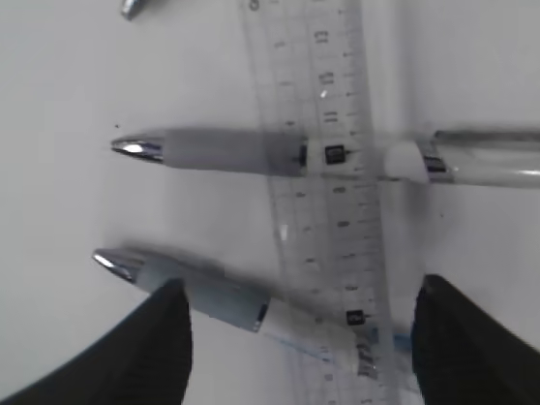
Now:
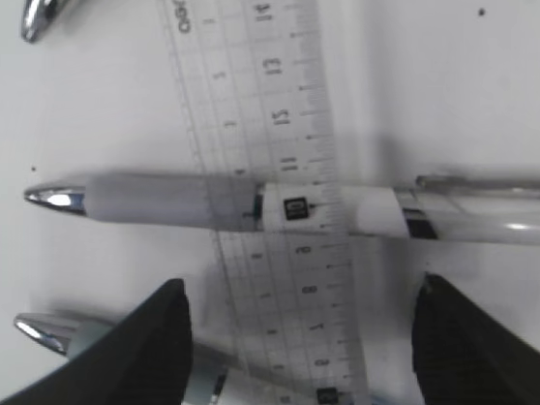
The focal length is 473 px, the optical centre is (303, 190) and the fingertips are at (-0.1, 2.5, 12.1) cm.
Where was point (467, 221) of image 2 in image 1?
[477, 168]
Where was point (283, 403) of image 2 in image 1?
[317, 324]
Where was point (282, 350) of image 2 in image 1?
[318, 276]
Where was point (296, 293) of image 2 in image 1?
[332, 227]
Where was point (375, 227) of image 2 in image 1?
[399, 172]
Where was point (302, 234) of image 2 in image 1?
[338, 176]
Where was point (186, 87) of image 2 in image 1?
[252, 54]
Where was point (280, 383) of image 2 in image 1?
[315, 307]
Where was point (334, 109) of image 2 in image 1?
[369, 71]
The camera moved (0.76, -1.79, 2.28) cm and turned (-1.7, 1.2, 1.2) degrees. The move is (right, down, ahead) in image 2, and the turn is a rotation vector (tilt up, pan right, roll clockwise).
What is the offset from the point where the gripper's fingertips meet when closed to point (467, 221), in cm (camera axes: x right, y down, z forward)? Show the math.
Same point in image 1: (477, 168)
Lens distortion: small
Without the rotation = (477, 168) rotated by (1.7, -1.2, -1.2) degrees = (466, 151)
Shift in y = 151 − 221 = -70 px
Pixels from centre = 151 − 190 = -39 px
Depth = (focal length × move down − pixels from centre × move ahead) ÷ shift = (473 × (-1.79) − (-39) × 2.28) ÷ (-70) = (-846.67 − (-88.92)) ÷ (-70) = -757.75 ÷ (-70) = 10.8 cm
Right of the camera = (x − centre x) × depth ÷ focal length = (467 − 303) × 10.8 ÷ 473 = 3.7 cm
Down from the camera = (y − centre y) × depth ÷ focal length = (221 − 190) × 10.8 ÷ 473 = 0.7 cm
Offset = (right, down, depth) − fingertips = (3.7, 0.7, 10.8) − (-0.1, 2.5, 12.1) = (3.8, -1.8, -1.3) cm
Would closing now pinch that exact spot? no
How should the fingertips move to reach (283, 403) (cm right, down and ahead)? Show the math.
Same point in image 1: (317, 324)
Lens distortion: small
Without the rotation = (317, 324) rotated by (1.7, -1.2, -1.2) degrees = (310, 309)
Shift in y = 309 − 403 = -94 px
Pixels from centre = 309 − 190 = 119 px
Depth = (focal length × move down − pixels from centre × move ahead) ÷ shift = (473 × (-1.79) − 119 × 2.28) ÷ (-94) = (-846.67 − 271.32) ÷ (-94) = -1117.99 ÷ (-94) = 11.9 cm
Right of the camera = (x − centre x) × depth ÷ focal length = (283 − 303) × 11.9 ÷ 473 = -0.5 cm
Down from the camera = (y − centre y) × depth ÷ focal length = (403 − 190) × 11.9 ÷ 473 = 5.4 cm
Offset = (right, down, depth) − fingertips = (-0.5, 5.4, 11.9) − (-0.1, 2.5, 12.1) = (-0.4, 2.9, -0.2) cm
Would closing now pinch that exact spot? no
